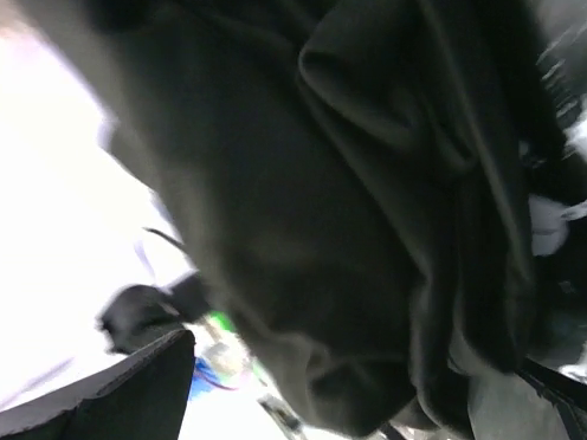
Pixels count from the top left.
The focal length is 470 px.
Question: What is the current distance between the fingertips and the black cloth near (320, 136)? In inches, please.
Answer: about 2.7 in

